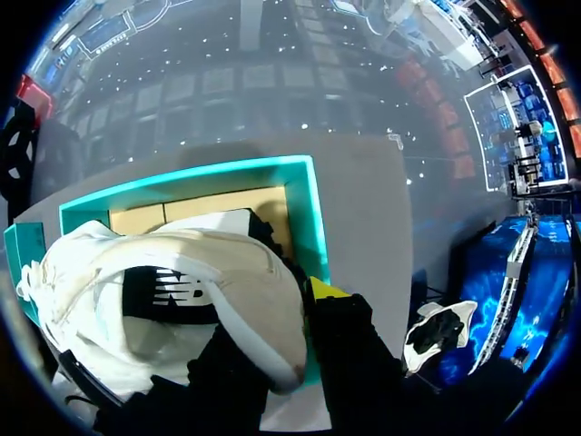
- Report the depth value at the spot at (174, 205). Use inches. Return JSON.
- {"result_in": 10.9}
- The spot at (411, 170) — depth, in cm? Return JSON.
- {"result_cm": 126.4}
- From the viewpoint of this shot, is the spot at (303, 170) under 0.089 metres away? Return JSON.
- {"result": false}
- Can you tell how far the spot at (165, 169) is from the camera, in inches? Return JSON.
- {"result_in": 11.3}
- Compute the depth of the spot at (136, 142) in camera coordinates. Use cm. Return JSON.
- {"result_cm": 27.8}
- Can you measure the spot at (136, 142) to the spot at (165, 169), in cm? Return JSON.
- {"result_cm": 11.2}
